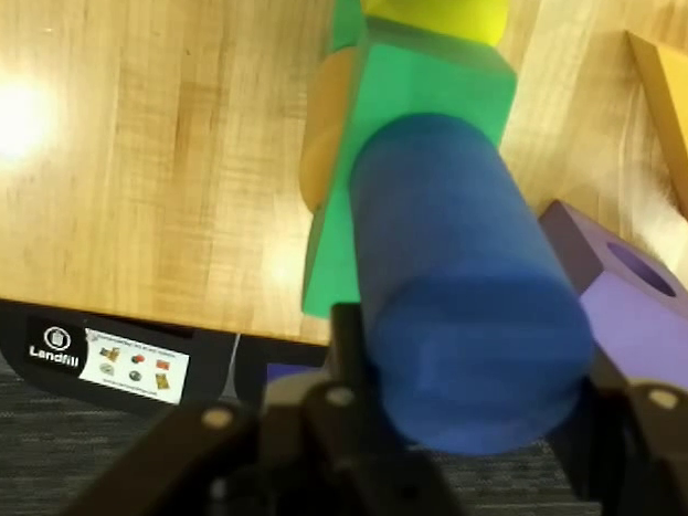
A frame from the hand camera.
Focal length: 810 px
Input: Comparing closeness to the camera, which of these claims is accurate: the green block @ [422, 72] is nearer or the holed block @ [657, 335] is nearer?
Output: The green block is nearer
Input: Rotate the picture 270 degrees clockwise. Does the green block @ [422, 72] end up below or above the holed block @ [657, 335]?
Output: Below
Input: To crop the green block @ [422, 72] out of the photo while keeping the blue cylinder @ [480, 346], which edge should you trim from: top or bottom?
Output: Top
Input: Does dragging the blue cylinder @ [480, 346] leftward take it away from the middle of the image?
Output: No
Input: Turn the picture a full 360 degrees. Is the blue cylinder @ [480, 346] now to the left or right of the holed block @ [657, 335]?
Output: Left
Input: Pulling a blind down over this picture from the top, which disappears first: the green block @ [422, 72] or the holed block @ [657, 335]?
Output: The green block
